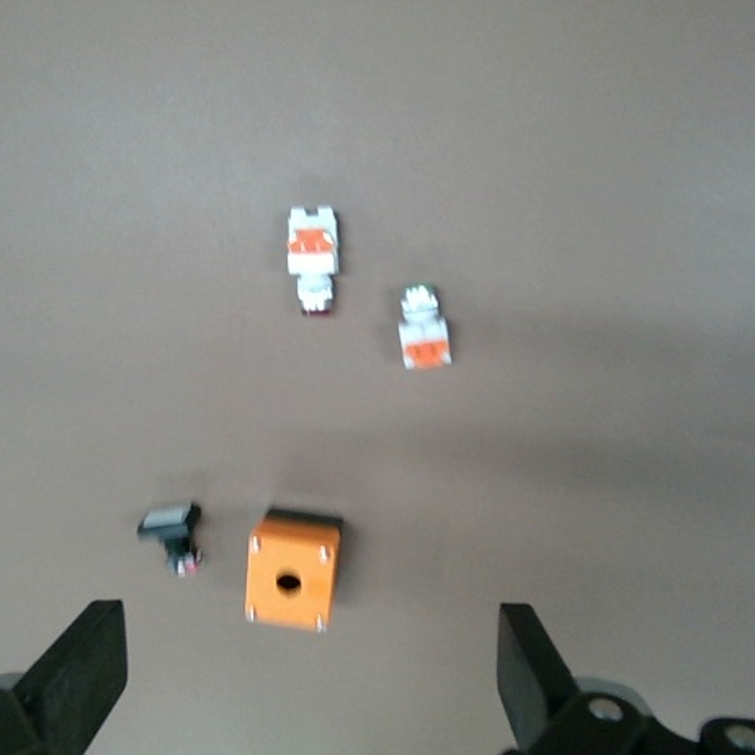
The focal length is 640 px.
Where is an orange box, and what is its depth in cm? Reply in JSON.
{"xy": [293, 567], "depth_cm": 52.1}
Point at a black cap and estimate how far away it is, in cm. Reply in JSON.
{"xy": [170, 531], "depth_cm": 56.4}
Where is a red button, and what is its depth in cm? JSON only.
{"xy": [312, 259], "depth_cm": 49.7}
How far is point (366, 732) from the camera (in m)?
0.626
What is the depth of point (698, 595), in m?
0.552
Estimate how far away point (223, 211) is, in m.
0.521
